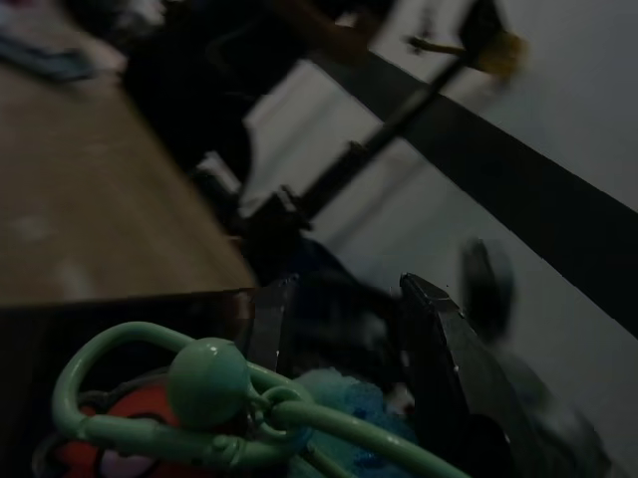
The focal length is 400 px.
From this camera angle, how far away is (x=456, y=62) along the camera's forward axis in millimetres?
1165

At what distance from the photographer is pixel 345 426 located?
0.196 ft

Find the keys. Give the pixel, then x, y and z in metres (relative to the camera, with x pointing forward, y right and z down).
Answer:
(214, 412), at (0.063, -0.016, 0.027)

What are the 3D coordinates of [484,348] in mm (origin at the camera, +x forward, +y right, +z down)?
(79, 33, 21)

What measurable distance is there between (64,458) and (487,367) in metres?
0.075

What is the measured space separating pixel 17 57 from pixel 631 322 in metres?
1.132

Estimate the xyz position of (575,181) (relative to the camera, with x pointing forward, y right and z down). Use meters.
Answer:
(1.004, 0.656, -0.151)

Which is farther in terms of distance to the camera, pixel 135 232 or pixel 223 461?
pixel 135 232

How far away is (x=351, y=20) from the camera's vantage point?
97.1cm

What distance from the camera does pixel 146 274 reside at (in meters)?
0.333

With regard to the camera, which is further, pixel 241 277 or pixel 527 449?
pixel 241 277

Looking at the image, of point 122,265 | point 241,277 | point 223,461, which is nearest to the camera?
point 223,461

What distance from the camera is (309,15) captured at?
0.915 metres

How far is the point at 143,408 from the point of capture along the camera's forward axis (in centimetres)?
6.7

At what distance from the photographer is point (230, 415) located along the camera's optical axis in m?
0.064

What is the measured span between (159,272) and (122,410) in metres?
0.300

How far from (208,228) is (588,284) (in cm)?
87.8

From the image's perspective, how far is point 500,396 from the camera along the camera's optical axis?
69 mm
